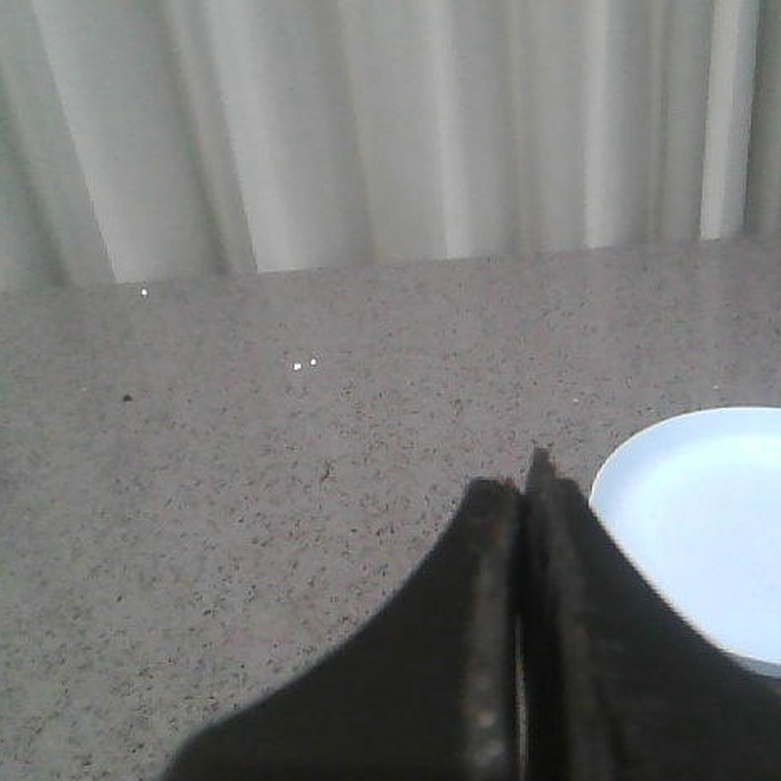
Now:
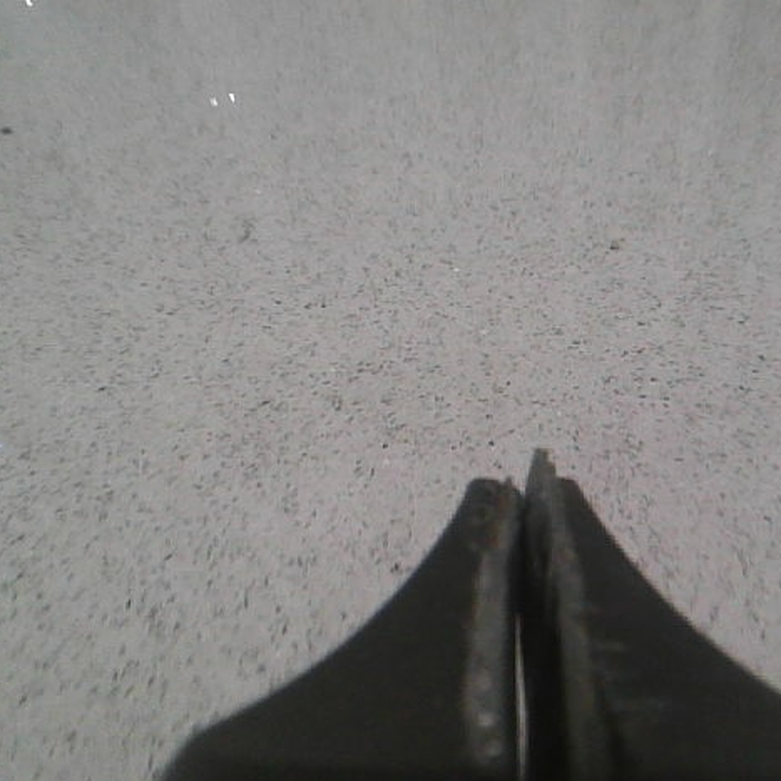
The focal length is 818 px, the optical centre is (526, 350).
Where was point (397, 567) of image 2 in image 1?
hidden
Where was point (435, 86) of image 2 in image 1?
[480, 340]
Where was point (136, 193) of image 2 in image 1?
[235, 443]
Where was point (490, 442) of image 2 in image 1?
hidden
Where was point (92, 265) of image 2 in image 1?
[200, 506]
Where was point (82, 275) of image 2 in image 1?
[191, 515]
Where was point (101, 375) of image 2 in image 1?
[208, 601]
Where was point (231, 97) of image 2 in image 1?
[312, 359]
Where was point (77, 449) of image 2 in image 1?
[190, 666]
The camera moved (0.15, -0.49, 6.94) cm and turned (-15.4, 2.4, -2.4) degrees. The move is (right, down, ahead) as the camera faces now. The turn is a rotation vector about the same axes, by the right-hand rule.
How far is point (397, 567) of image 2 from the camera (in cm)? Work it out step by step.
Same point in image 1: hidden, so can't triangulate
Estimated depth ≈ 27.3 cm
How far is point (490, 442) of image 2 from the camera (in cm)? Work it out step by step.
Same point in image 1: hidden, so can't triangulate
Estimated depth ≈ 31.3 cm
